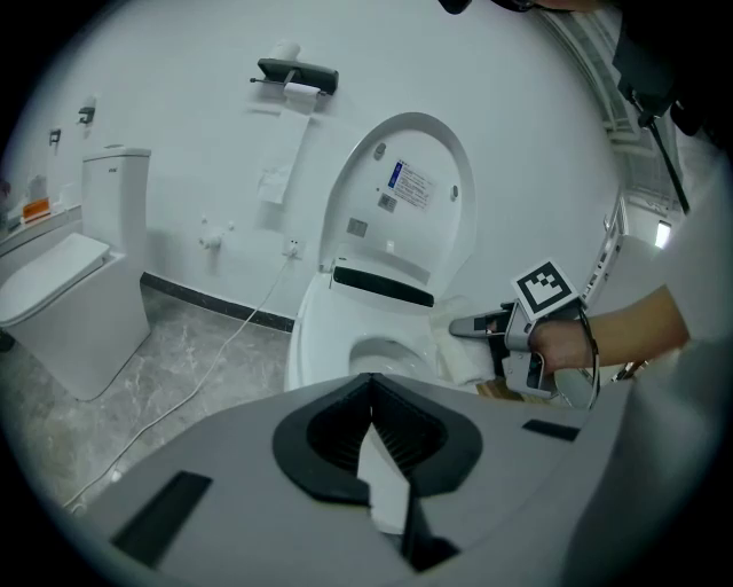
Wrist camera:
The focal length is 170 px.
What is the distance between the camera and the seat located at (312, 345)?
Around 10.4 in.
whats closer to the camera the surface at (245, 210) or the cloth located at (464, 357)
The cloth located at (464, 357).
The surface at (291, 228) is less than 50 in from camera, true? Yes or no?
Yes.
What's the distance to the surface at (442, 376) from the camera position?
Around 10.2 in.
Tell me: the surface at (474, 341) or the surface at (514, 266), which is nearer the camera?
The surface at (474, 341).
How far off is the surface at (250, 251) from whoever took this picture?
Around 24.6 in.
Is the camera more than 15 in away from the surface at (308, 202)? Yes or no?
Yes.
Tell me the distance between the seat located at (312, 345) and the surface at (308, 202).
Around 21.0 in.
